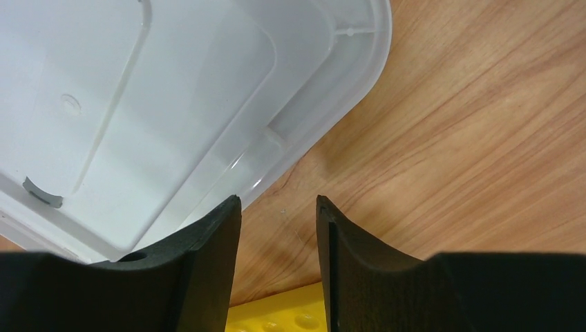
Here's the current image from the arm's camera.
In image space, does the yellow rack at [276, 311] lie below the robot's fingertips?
Yes.
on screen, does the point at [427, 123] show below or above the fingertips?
In the picture, the point at [427, 123] is above the fingertips.
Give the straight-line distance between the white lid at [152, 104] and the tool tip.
83 millimeters in a straight line.
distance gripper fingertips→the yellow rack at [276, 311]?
105 millimeters in a straight line.
